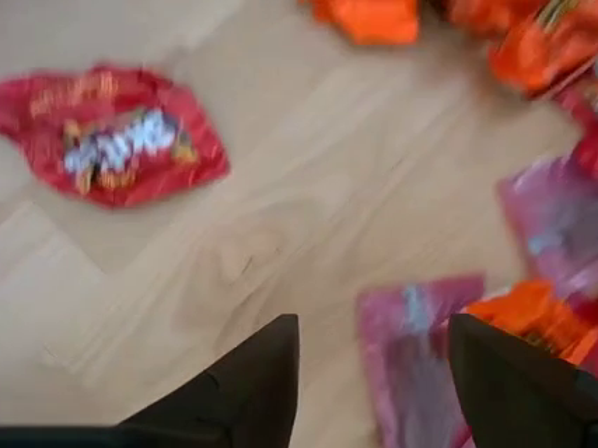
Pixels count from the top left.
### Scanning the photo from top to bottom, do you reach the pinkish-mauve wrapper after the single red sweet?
yes

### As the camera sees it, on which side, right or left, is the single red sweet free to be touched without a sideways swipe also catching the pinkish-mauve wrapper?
left

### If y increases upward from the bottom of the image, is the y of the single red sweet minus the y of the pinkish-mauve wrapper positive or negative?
positive

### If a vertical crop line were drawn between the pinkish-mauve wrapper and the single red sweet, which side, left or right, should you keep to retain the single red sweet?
left

